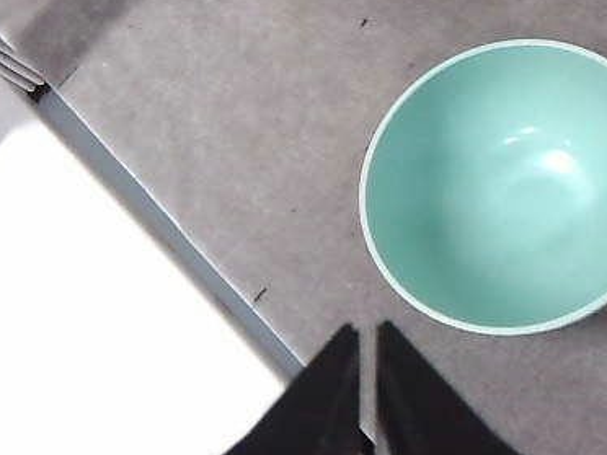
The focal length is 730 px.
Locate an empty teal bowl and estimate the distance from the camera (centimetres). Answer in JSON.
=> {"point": [518, 186], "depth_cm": 32.9}
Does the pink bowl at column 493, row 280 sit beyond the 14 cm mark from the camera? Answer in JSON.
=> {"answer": null}
